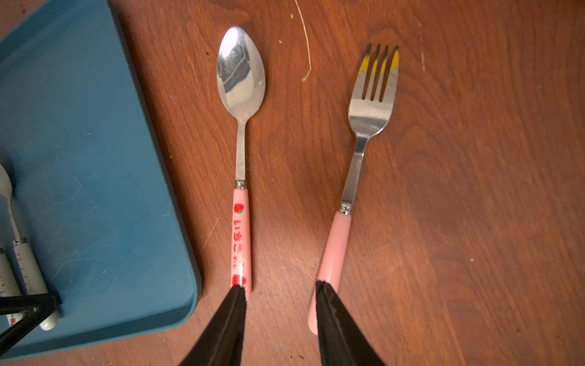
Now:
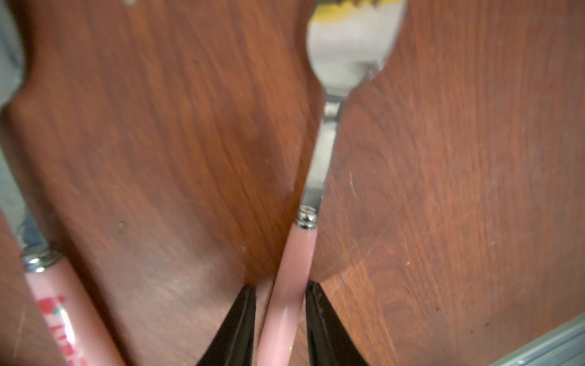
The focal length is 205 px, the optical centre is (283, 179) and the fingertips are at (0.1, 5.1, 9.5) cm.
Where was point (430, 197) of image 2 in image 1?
[488, 200]
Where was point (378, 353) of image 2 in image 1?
[444, 357]
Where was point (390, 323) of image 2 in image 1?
[456, 325]
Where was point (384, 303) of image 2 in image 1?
[448, 297]
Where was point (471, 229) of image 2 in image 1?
[547, 243]
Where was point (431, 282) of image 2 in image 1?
[504, 292]
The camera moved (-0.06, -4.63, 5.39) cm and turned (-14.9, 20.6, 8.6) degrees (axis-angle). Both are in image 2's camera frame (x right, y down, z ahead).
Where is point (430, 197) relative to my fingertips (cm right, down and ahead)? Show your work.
Same point in image 1: (488, 200)
Lens distortion: small
With the camera's turn undone = (488, 200) rotated by (14.9, -20.6, -8.6) degrees = (376, 127)
Parallax in y = 127 - 197 = -70 px
Pixels from centre = 127 - 179 = -52 px
Depth = (focal length · move down - pixels from centre · move ahead) / parallax = (205 · (-4.63) - (-52) · 5.39) / (-70) = (-949.15 - (-280.28)) / (-70) = -668.87 / (-70) = 9.6 cm
Right of the camera = (x - centre x) · depth / focal length = (430 - 283) · 9.6 / 205 = 6.9 cm
Down from the camera = (y - centre y) · depth / focal length = (197 - 179) · 9.6 / 205 = 0.8 cm
Offset = (right, down, depth) - fingertips = (6.9, 0.8, 9.6) - (0.1, 5.1, 9.5) = (6.8, -4.3, 0.1) cm
Would closing now pinch that exact spot? no
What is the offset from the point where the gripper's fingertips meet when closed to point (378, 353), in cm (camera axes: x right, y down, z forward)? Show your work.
Same point in image 1: (444, 357)
Lens distortion: small
With the camera's turn undone = (444, 357) rotated by (14.9, -20.6, -8.6) degrees = (348, 246)
Parallax in y = 246 - 353 = -107 px
Pixels from centre = 246 - 179 = 67 px
Depth = (focal length · move down - pixels from centre · move ahead) / parallax = (205 · (-4.63) - 67 · 5.39) / (-107) = (-949.15 - 361.13) / (-107) = -1310.28 / (-107) = 12.2 cm
Right of the camera ≈ 5.7 cm
Down from the camera ≈ 9.6 cm
Offset = (right, down, depth) - fingertips = (5.7, 9.6, 12.2) - (0.1, 5.1, 9.5) = (5.6, 4.5, 2.7) cm
Would closing now pinch that exact spot? no
